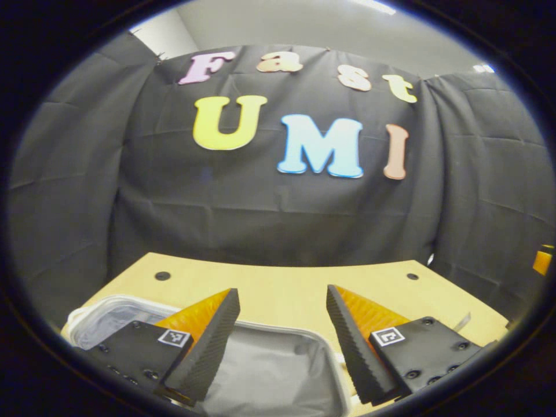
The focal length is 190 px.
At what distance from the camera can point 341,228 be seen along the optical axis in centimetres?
90.1

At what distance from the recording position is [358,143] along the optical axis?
0.859 meters

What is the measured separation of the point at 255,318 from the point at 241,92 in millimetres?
1124

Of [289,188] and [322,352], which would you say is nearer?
[322,352]

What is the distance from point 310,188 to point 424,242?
879mm

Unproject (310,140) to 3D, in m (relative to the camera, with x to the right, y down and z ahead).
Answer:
(0.161, -0.386, 0.858)

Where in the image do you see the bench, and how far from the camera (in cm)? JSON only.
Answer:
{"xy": [282, 289], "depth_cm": 53.6}

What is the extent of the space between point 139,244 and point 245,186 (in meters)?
0.759

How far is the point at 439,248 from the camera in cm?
84.8

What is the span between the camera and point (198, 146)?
834 mm

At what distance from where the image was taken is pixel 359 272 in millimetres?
656

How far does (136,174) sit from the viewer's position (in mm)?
830

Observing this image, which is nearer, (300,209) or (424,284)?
(424,284)

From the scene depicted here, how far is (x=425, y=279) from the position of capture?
540 millimetres

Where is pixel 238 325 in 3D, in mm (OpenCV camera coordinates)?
(-76, 250, 279)

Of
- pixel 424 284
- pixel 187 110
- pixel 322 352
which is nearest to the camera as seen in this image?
pixel 322 352

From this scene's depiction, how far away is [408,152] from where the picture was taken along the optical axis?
33.81 inches

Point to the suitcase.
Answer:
(271, 370)

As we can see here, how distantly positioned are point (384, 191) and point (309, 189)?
1.390 feet
